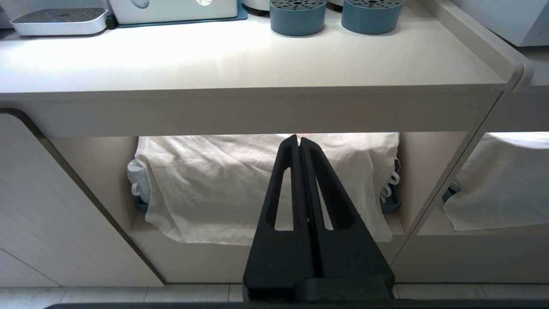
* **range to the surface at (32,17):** 62.2 centimeters.
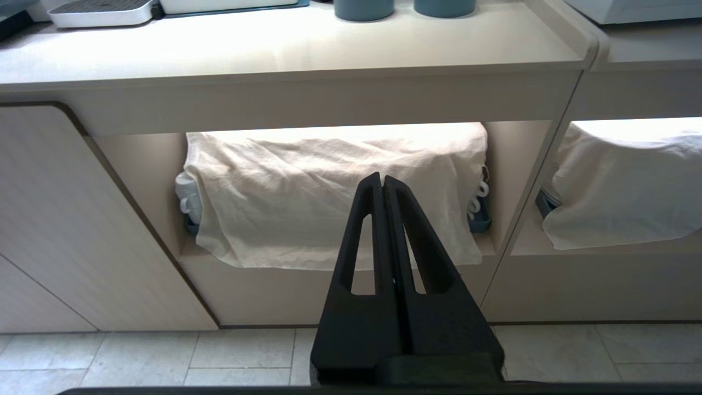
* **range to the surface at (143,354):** 116.8 centimeters.
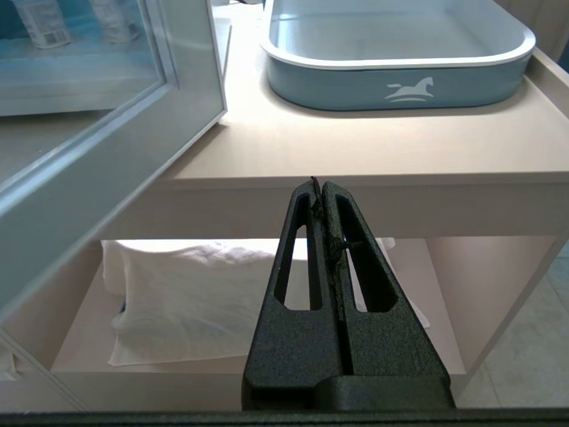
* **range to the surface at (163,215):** 42.5 centimeters.
